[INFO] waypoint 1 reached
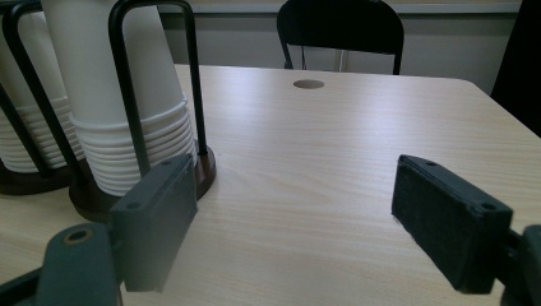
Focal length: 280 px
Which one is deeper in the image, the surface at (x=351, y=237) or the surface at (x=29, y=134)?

surface at (x=29, y=134)

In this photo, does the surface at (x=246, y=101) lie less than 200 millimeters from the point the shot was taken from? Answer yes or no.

No

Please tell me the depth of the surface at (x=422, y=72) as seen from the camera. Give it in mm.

1370

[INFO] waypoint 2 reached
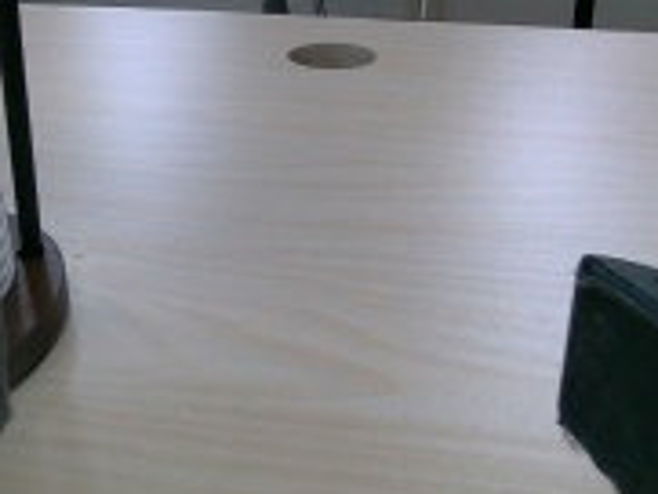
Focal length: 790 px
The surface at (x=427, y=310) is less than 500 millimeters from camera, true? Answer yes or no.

Yes

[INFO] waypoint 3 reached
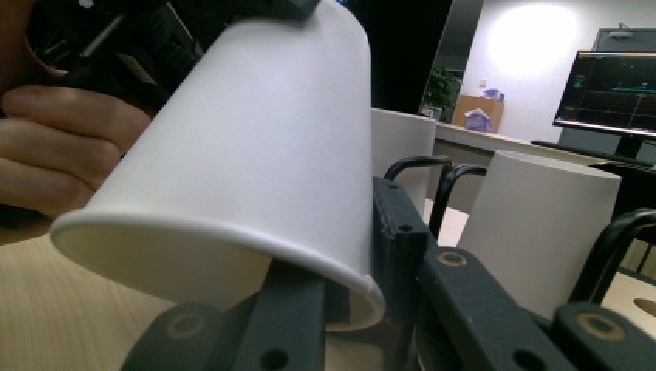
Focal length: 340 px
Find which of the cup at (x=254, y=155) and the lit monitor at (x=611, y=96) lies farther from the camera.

lit monitor

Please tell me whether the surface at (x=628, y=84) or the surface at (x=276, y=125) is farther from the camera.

surface at (x=628, y=84)

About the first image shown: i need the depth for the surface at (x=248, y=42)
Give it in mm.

1548

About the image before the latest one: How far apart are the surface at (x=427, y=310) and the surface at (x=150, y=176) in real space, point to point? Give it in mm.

128

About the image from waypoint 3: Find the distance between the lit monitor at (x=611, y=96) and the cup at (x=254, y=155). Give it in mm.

2198

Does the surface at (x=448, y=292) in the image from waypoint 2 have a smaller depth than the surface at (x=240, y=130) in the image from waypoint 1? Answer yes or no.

Yes

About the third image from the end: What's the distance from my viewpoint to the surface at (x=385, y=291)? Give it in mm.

140

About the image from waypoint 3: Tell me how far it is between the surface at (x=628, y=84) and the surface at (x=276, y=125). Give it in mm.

2191

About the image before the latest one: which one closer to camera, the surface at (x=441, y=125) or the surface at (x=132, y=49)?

surface at (x=441, y=125)

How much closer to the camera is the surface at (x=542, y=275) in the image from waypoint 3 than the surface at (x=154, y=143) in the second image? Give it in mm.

184

